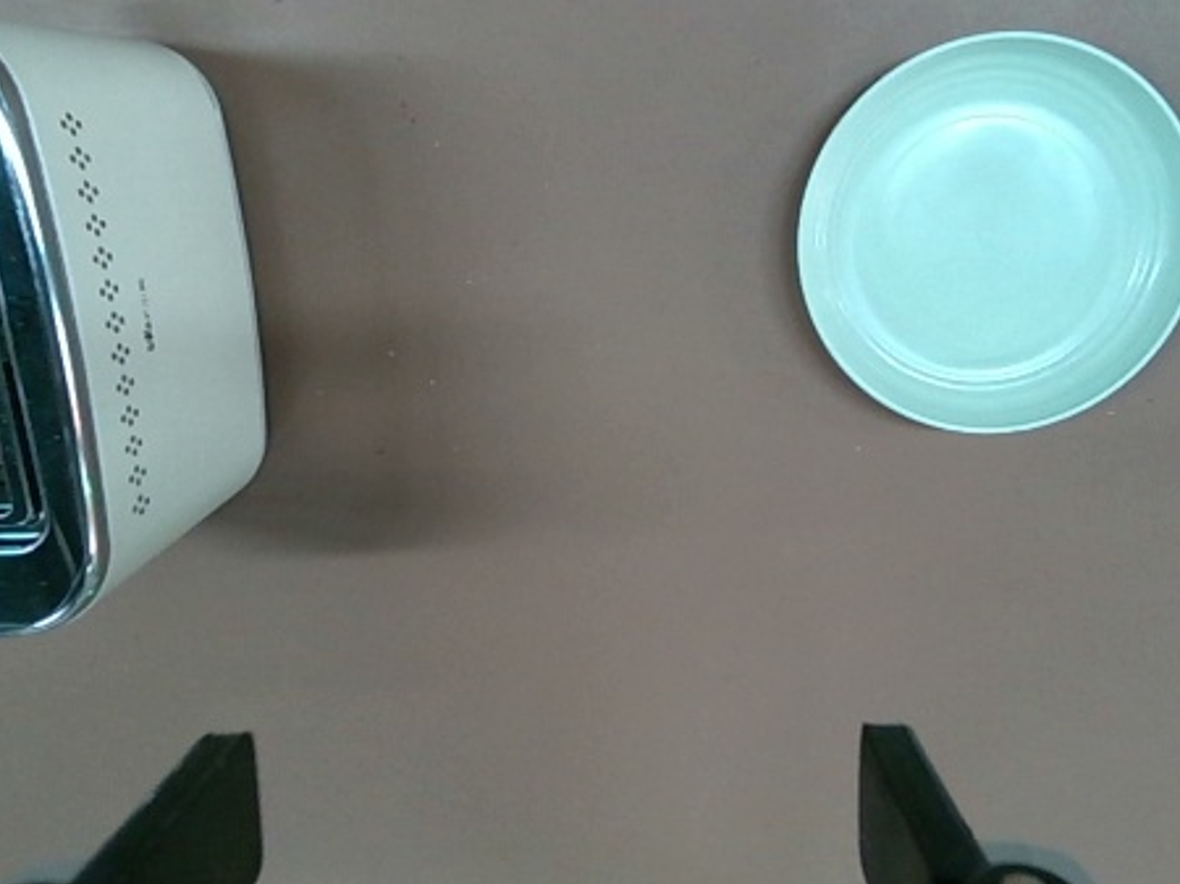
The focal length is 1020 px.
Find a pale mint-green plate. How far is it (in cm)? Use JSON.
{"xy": [1003, 226], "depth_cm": 51.8}
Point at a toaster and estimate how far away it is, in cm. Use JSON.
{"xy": [19, 187], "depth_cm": 36.9}
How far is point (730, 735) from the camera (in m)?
0.60
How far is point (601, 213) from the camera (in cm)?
53.6
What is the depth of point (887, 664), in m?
0.58
